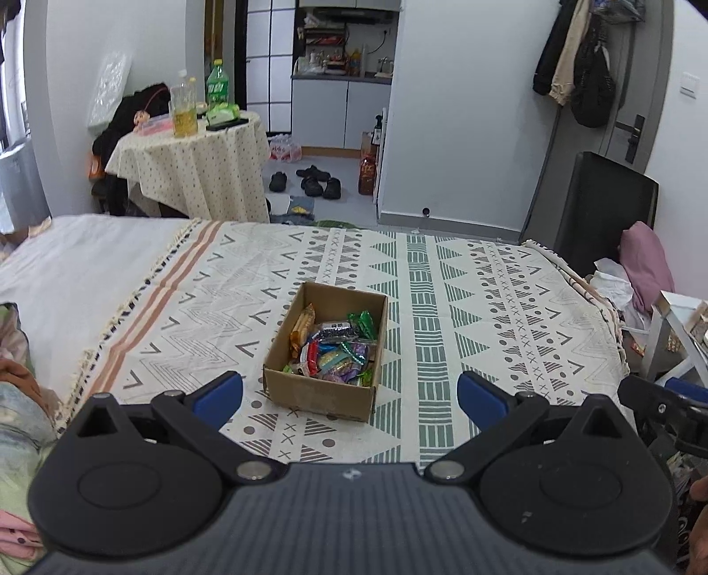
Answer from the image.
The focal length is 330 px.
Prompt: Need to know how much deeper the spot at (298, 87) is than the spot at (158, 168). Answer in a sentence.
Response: The camera's distance to the spot at (298, 87) is greater than its distance to the spot at (158, 168) by 1551 millimetres.

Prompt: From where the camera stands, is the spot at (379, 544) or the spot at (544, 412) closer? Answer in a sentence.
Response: Comparing how far the spot at (379, 544) and the spot at (544, 412) are from the camera, the nearer is the spot at (379, 544).

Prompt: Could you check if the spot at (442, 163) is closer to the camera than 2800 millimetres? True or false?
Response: True.

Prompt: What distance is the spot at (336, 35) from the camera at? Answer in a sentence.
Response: The estimated depth of the spot at (336, 35) from the camera is 2376 millimetres.

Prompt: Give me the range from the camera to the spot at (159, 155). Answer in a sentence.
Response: The distance between the lens and the spot at (159, 155) is 830 millimetres.

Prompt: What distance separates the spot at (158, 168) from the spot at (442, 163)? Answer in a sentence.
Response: Between the spot at (158, 168) and the spot at (442, 163), the distance is 1432 millimetres.

